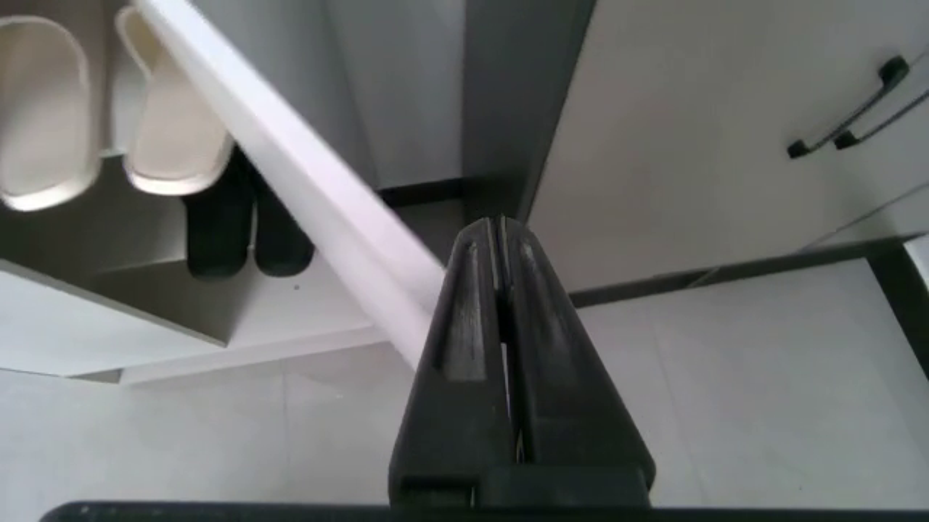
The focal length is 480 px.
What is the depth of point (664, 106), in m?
0.388
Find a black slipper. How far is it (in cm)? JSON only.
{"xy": [221, 205], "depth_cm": 64.1}
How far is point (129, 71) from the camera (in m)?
0.441
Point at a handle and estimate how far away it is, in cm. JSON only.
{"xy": [799, 150], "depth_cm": 49.1}
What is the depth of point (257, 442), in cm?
95.0
